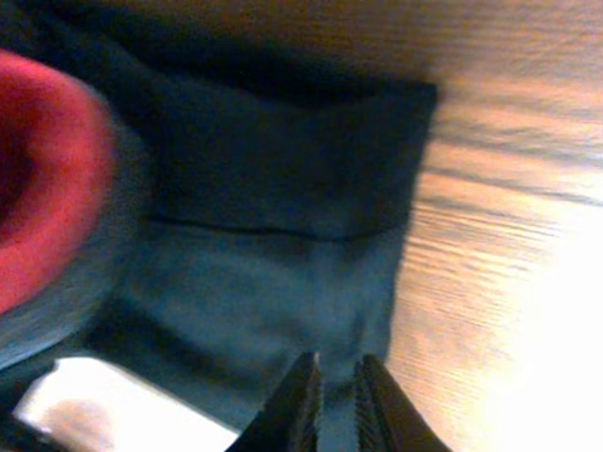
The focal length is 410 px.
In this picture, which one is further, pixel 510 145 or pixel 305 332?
pixel 305 332

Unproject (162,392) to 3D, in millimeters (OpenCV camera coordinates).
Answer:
(-79, 95, 241)

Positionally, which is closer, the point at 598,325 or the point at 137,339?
the point at 598,325

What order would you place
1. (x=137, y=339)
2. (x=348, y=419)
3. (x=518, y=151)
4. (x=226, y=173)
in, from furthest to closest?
(x=137, y=339) > (x=348, y=419) > (x=226, y=173) > (x=518, y=151)

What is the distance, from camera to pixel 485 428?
0.470 ft

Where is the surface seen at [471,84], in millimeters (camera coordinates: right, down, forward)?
(43, -36, 100)

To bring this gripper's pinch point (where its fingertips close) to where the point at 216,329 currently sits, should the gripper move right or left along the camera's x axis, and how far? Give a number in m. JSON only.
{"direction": "left", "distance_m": 0.044}

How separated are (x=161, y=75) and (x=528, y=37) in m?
0.107

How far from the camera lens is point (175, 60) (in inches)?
5.37

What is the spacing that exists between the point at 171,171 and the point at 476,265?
4.26 inches

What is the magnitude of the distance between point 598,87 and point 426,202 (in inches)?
2.00

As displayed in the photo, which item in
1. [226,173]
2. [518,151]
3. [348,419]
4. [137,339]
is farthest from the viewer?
[137,339]

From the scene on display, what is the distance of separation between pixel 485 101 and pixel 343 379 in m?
0.113

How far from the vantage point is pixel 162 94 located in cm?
13.7

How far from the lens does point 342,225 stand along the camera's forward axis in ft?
0.422

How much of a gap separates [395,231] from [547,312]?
0.165ft

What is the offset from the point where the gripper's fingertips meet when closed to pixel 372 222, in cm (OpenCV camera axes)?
(1.4, -3.5, 3.0)

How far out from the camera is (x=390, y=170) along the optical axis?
115 millimetres

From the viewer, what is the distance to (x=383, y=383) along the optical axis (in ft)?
0.244

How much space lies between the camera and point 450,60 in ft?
0.328

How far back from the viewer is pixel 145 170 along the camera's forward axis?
15.2cm

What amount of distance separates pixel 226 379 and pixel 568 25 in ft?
0.604

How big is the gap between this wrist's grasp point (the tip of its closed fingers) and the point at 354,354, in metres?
0.059

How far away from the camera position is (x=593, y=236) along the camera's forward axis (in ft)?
0.325

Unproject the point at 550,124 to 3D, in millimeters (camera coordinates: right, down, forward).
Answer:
(61, -25, 94)

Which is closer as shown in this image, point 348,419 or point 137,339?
point 348,419

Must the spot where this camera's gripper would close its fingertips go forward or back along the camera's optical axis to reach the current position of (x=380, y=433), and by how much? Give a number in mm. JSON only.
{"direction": "back", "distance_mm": 36}
